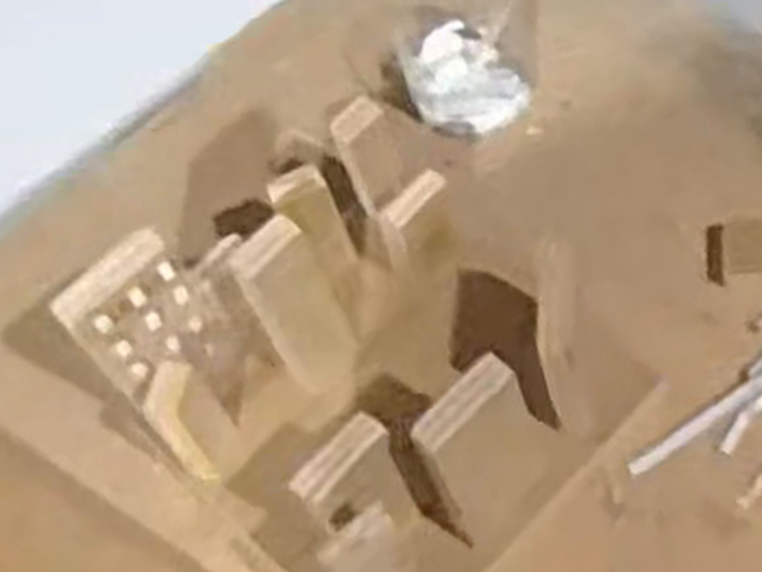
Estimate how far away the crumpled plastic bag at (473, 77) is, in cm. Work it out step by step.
Edges: (423, 32), (500, 130)
True size: about 6.2 cm
Size in pixels = sqrt((500 - 423)^2 + (130 - 32)^2) = 125 px
Focal length: about 1360 px
Distance from the camera = focal length * true size / size in pixels = 1360 * 6.2 / 125 = 67.5 cm
